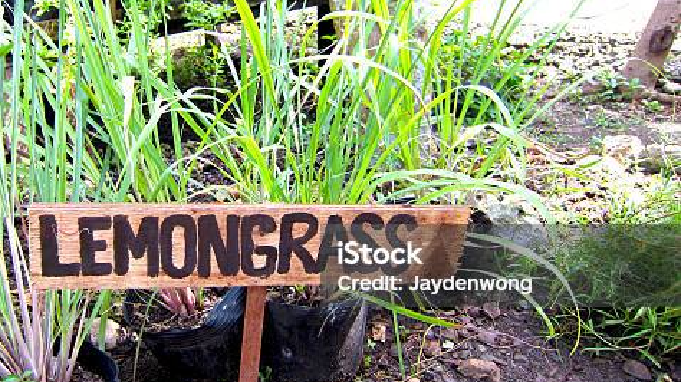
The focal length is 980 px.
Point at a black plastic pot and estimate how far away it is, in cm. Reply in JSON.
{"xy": [196, 342], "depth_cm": 116.2}
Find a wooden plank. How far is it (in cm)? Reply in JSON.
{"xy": [232, 243], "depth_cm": 93.5}
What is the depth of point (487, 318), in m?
1.361
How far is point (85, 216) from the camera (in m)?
0.915
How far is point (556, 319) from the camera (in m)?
1.303
